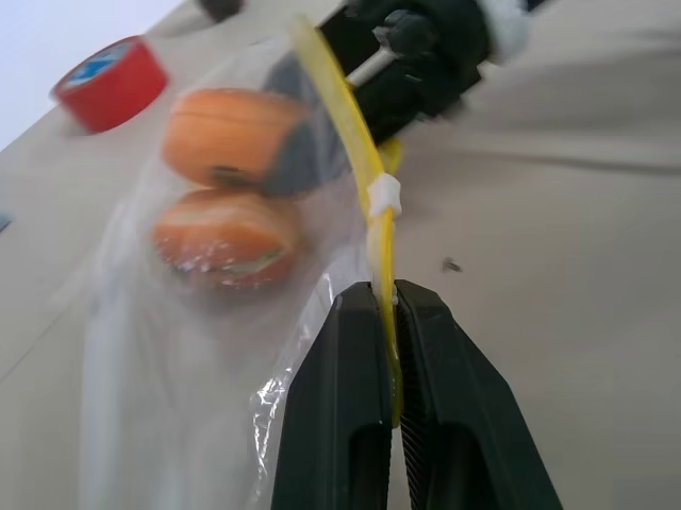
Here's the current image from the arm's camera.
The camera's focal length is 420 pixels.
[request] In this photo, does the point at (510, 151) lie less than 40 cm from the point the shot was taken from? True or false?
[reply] true
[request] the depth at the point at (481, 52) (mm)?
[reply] I'd estimate 146 mm.
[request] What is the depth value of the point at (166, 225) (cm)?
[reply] Approximately 19.1 cm.
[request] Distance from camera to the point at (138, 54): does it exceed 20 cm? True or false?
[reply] true
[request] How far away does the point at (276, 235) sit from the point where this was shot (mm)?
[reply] Approximately 180 mm.
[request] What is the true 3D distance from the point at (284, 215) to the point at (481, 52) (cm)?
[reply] The distance is about 9.8 cm.
